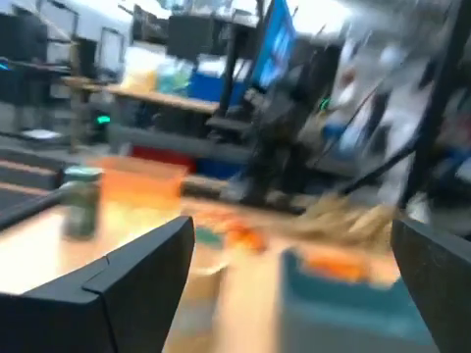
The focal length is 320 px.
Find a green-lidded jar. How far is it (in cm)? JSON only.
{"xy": [80, 202], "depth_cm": 46.4}
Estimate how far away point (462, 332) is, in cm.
7.4
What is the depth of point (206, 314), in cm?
28.2
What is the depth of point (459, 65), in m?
0.734
